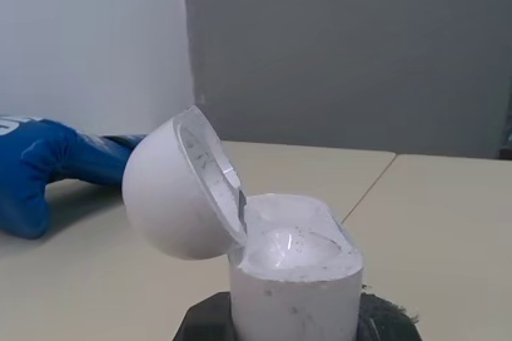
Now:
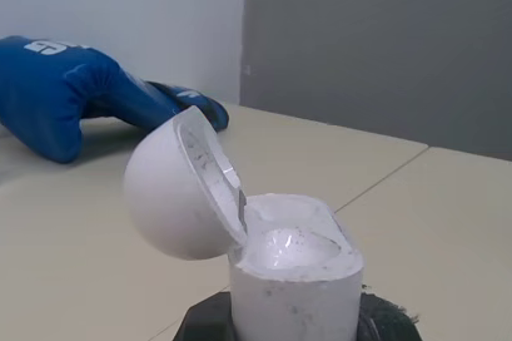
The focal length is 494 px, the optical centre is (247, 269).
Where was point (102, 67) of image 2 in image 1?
[58, 138]
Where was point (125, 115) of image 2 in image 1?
[89, 177]
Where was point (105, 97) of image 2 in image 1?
[67, 166]
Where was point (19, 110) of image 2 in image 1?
out of view
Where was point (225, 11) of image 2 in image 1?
[171, 48]
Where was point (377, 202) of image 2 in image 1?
[359, 229]
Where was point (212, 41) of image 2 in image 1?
[162, 80]
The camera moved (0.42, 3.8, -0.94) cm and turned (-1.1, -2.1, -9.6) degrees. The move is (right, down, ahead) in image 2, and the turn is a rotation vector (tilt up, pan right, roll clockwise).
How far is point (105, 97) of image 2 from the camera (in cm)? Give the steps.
Match in image 1: (67, 166)
Lens distortion: small
Corrected for the turn = (67, 166) rotated by (1.1, 2.1, 9.6) degrees = (107, 130)
Parallax in y = 130 - 97 = 33 px
Pixels from centre = 130 - 269 = -139 px
Depth = (focal length · move down - pixels from centre · move ahead) / parallax = (494 · 3.8 - (-139) · (-0.94)) / 33 = (1877.2 - 130.66) / 33 = 1746.54 / 33 = 52.9 cm
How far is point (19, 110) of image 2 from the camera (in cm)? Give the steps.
Match in image 1: out of view, so can't triangulate
Depth ≈ 50.4 cm
